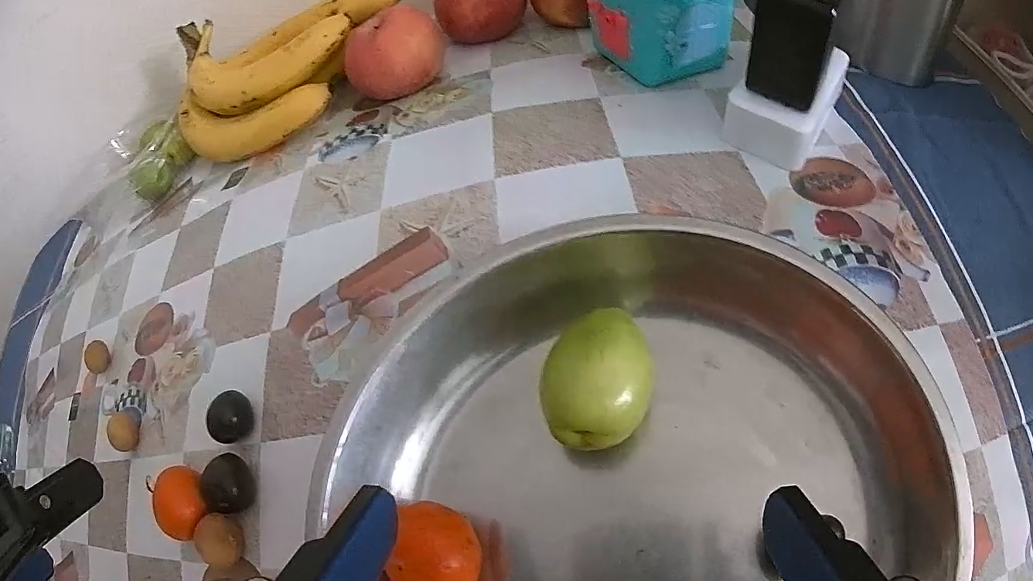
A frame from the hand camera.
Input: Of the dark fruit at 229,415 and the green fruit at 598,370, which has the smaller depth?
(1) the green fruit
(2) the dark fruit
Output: 1
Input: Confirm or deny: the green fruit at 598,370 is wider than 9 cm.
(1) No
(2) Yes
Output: 1
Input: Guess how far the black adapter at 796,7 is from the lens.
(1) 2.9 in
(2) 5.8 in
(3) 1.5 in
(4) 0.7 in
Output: 2
